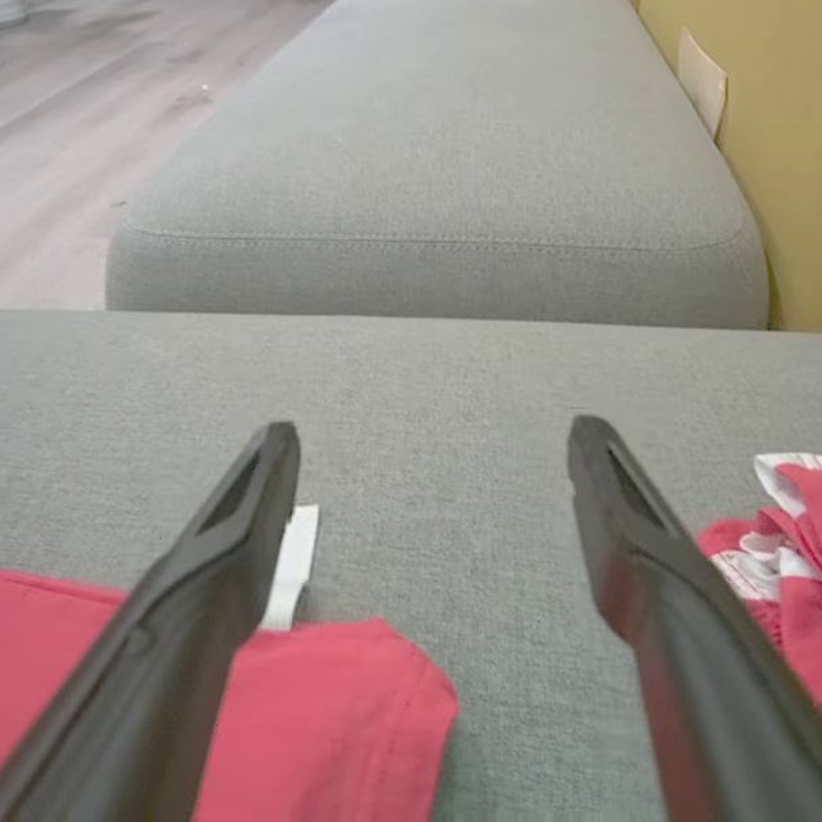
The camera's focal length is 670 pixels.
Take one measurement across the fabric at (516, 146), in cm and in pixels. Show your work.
True size: about 49.8 cm
Edges: (191, 137), (718, 152)
Size in pixels = sqrt((718 - 191)^2 + (152 - 137)^2) = 527 px
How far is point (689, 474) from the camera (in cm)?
26.1
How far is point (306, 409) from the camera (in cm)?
29.5
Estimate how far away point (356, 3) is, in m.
1.11
